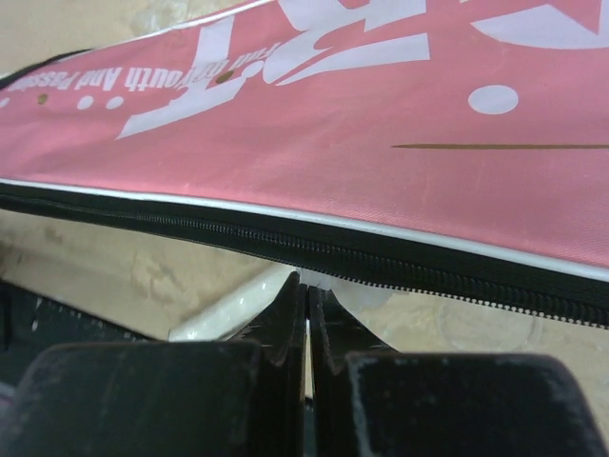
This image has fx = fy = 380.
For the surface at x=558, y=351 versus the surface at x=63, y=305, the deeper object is the surface at x=63, y=305.
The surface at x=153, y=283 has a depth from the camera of 0.337 m.
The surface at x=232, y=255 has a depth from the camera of 0.306 m.
